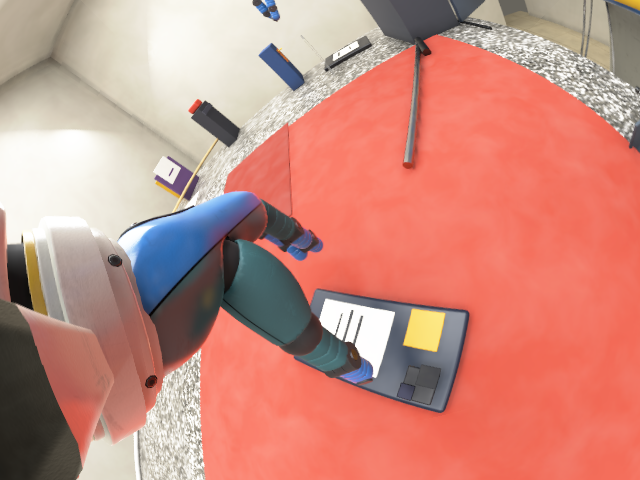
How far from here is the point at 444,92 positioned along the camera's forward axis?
26.7 cm

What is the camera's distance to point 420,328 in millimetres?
164

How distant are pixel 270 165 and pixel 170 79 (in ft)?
5.549

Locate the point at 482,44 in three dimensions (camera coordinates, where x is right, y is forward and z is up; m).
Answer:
(0.308, 0.276, 0.370)

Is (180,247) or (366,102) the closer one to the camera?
(180,247)

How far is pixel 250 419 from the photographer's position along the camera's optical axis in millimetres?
225

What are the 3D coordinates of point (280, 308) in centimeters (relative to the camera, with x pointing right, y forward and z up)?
(-1.5, 8.7, -2.5)

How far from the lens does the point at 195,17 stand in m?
0.979

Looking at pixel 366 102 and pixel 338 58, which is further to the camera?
pixel 338 58

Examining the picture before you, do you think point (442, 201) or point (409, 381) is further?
point (442, 201)

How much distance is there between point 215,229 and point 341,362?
84mm

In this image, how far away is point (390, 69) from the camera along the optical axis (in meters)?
0.383

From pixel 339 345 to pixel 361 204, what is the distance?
0.190 metres

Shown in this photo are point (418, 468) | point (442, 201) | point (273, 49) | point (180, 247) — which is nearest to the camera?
point (180, 247)

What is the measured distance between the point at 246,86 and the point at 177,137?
2.481ft

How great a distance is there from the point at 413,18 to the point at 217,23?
150.2cm

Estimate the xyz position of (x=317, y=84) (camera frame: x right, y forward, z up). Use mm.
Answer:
(-7, 611, 457)

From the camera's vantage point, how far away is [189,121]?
5.312 ft

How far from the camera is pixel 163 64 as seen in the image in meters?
1.185

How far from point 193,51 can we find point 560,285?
204.3 cm

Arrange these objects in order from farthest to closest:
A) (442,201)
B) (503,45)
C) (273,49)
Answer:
(273,49) > (503,45) > (442,201)

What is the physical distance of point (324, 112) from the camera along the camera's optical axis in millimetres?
449

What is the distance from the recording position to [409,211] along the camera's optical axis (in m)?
0.229
